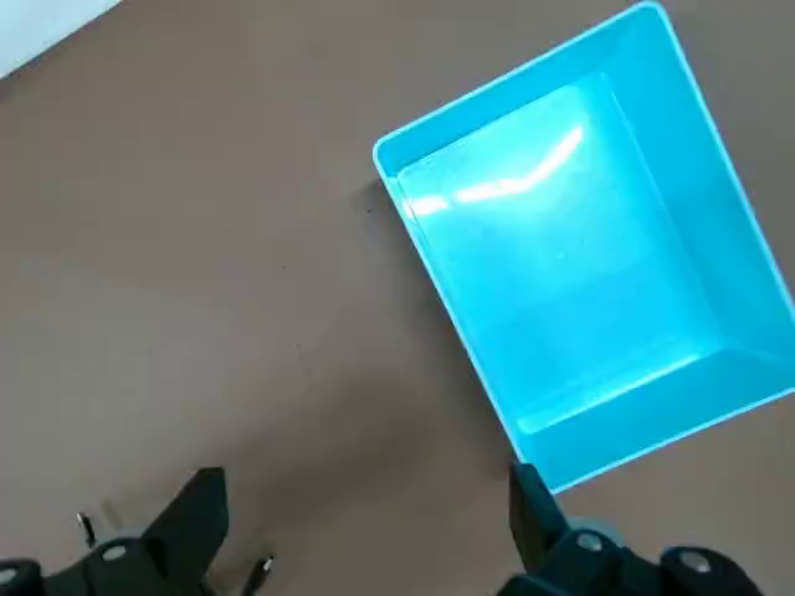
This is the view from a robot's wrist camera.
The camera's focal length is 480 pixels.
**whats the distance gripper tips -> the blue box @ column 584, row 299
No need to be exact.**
approximately 37 cm

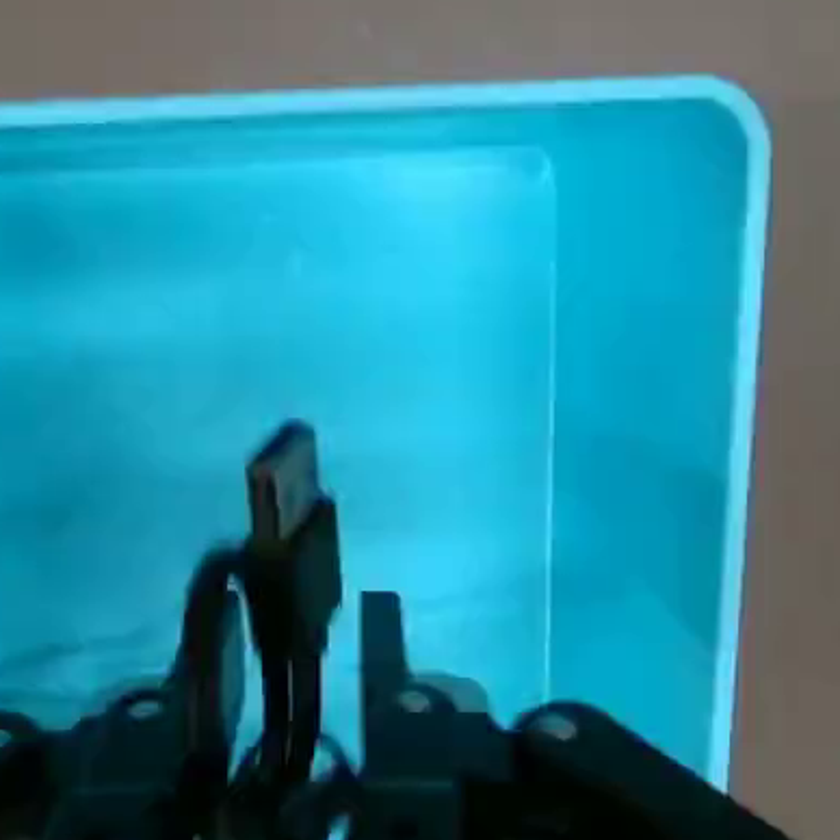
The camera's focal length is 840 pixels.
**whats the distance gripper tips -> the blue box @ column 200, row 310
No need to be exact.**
approximately 12 cm

